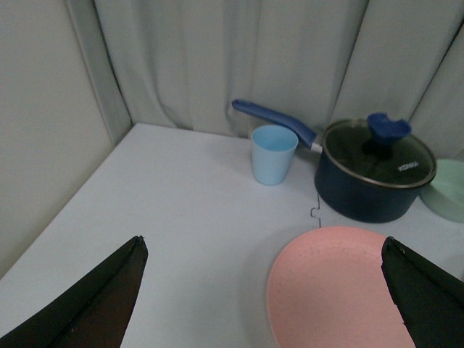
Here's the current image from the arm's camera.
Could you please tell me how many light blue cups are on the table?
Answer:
There is one light blue cup on the table.
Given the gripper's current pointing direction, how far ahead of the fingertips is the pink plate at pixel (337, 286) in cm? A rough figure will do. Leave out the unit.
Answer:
17
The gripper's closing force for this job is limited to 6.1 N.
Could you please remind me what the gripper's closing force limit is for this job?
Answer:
The closing force limit is 6.1 N.
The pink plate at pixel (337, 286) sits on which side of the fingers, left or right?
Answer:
right
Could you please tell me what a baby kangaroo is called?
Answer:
A joey.
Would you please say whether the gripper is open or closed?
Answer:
The gripper is open.
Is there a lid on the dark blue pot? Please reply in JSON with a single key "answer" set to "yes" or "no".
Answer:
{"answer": "yes"}
